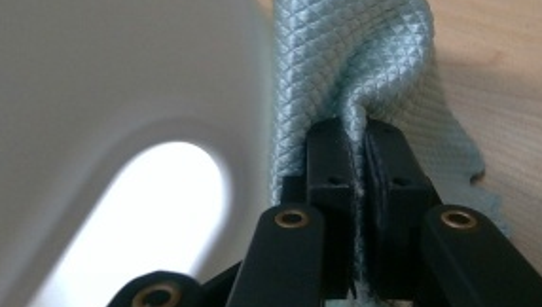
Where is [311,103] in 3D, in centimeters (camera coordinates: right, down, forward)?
(1.0, -1.2, 10.0)

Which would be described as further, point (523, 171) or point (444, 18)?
point (444, 18)

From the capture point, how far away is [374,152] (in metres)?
0.09

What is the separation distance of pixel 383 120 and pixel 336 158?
32 millimetres

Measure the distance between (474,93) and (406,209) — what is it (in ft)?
0.37

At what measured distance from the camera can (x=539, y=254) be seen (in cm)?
12.4

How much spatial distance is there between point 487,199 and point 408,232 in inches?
3.24

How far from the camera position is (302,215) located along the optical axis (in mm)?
74

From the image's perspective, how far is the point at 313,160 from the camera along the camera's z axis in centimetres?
8.7

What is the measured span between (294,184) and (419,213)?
0.106 feet

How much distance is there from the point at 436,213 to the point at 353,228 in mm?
17

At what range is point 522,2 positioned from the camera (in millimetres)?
171

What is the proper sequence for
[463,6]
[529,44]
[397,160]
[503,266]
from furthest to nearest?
[463,6] → [529,44] → [397,160] → [503,266]

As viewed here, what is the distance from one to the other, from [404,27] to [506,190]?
2.91 inches

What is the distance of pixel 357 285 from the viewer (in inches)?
3.34

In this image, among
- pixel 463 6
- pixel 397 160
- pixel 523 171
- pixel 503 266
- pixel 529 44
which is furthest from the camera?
pixel 463 6

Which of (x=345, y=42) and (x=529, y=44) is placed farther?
(x=529, y=44)

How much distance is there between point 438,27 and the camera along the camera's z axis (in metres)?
0.19

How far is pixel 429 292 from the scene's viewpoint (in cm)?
7.2

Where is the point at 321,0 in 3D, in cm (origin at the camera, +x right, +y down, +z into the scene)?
(1.2, -3.5, 9.2)

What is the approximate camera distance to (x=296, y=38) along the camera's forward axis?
0.09 m

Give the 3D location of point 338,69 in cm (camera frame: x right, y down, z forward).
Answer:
(1.7, -2.1, 10.1)
